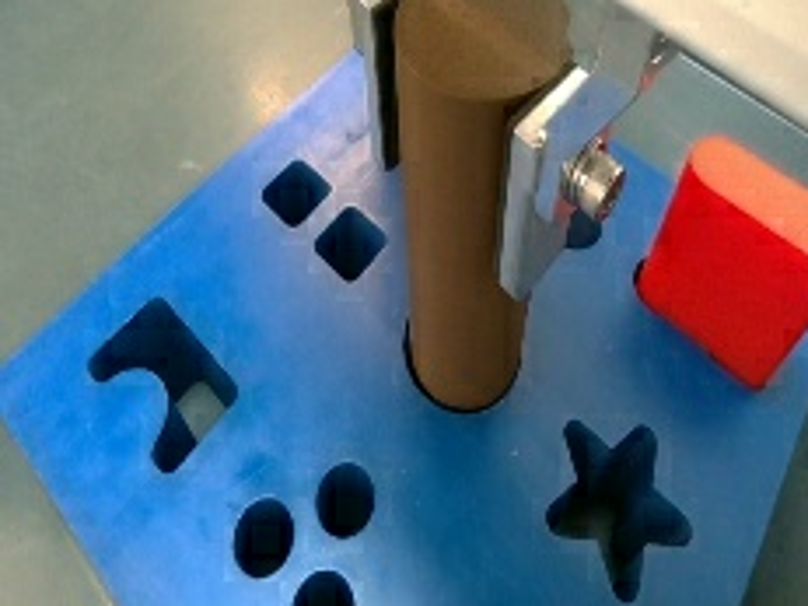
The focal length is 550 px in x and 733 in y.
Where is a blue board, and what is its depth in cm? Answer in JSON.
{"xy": [285, 600], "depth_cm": 16.1}
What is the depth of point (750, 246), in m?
0.169
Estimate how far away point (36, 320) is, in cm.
26.0
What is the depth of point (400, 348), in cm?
19.9
